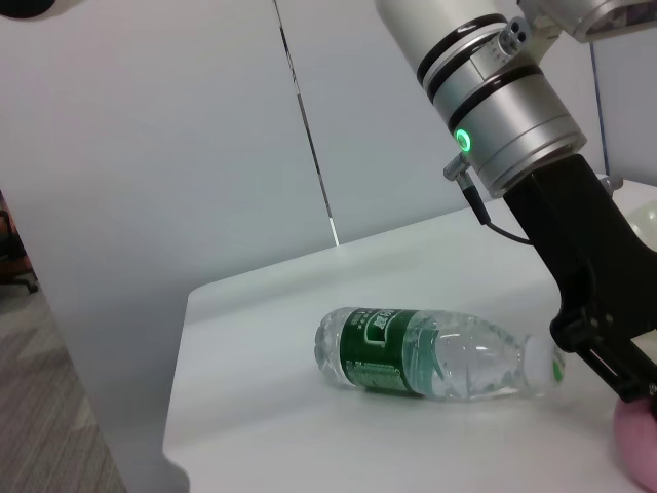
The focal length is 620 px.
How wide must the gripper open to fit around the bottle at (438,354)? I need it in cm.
6.0 centimetres

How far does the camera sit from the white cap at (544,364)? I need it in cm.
38.4 centimetres

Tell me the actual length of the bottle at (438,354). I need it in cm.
18.0 centimetres

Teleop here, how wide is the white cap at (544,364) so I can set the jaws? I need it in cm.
2.4 centimetres

